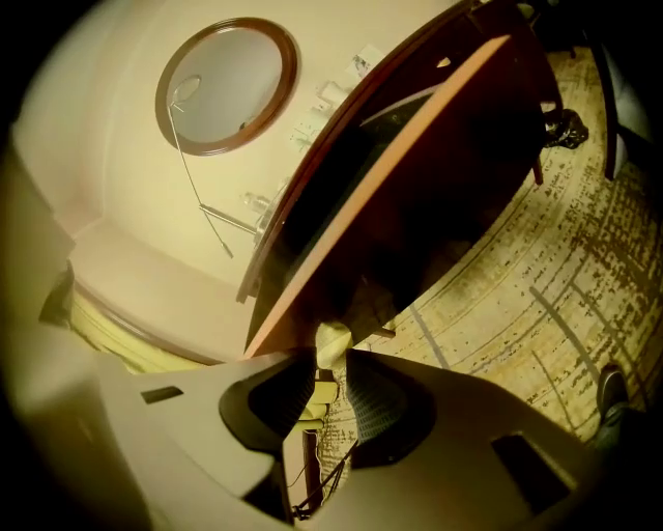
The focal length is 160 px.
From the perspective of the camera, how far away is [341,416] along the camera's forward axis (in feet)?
2.71

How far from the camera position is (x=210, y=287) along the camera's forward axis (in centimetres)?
93.6

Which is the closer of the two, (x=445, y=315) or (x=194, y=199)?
(x=445, y=315)

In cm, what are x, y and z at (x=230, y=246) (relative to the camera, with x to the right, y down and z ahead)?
(-64.2, -16.4, 90.7)

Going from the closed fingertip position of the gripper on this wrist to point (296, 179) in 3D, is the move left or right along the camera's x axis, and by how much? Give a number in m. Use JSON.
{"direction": "left", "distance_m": 0.054}

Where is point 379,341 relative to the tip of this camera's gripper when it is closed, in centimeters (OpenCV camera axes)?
(29.0, 34.5, 71.6)

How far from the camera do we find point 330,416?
0.89 m

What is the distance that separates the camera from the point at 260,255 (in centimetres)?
34.5

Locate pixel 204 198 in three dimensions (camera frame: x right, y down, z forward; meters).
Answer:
(-0.713, -0.416, 0.702)

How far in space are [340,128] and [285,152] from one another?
59.6 cm

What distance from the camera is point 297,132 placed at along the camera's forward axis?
0.59 meters

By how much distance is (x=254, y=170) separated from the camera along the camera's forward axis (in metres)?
0.67

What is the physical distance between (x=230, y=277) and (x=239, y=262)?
0.552ft

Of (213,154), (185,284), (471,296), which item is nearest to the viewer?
(471,296)

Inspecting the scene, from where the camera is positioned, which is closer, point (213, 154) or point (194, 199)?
point (213, 154)

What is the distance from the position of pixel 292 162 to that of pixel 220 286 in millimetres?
946

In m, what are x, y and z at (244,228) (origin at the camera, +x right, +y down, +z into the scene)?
(-0.336, -0.170, 0.564)

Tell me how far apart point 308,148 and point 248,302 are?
104.9 centimetres

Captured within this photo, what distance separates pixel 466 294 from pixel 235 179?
1228 millimetres

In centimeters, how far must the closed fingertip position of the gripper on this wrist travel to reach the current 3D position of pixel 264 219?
55.1

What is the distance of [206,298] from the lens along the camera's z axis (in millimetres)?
871

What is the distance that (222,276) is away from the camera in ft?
3.39

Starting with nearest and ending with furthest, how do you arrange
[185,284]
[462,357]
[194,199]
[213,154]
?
[462,357] → [213,154] → [194,199] → [185,284]

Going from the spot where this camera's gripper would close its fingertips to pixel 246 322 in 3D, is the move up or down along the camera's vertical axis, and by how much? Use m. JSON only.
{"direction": "down", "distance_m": 0.285}

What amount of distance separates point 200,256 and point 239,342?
0.65 meters

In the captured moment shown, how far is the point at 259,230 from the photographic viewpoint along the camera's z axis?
0.55 m

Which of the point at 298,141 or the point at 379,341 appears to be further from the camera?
the point at 379,341
